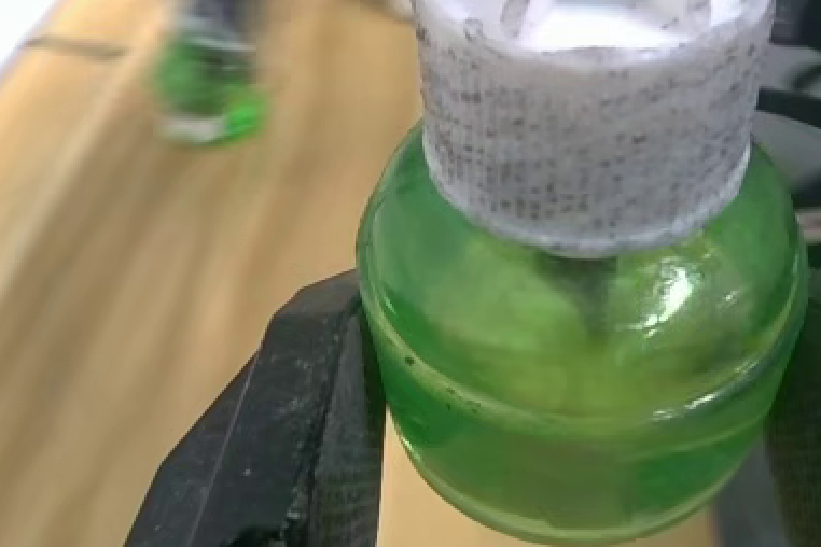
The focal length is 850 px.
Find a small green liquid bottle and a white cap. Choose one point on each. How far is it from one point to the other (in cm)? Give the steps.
Small green liquid bottle: pixel (576, 401), depth ~ 6.8 cm
White cap: pixel (595, 1), depth ~ 5.6 cm
Difference in the image plane ~ 2.9 cm
Depth difference = 6.8 - 5.6 = 1.2 cm
Straight-line distance = sqrt(difference in the image plane**2 + depth difference**2) = sqrt(2.9**2 + 1.2**2) = 3.1 cm
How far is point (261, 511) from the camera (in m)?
0.059
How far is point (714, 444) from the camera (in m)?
0.073
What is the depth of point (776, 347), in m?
0.073
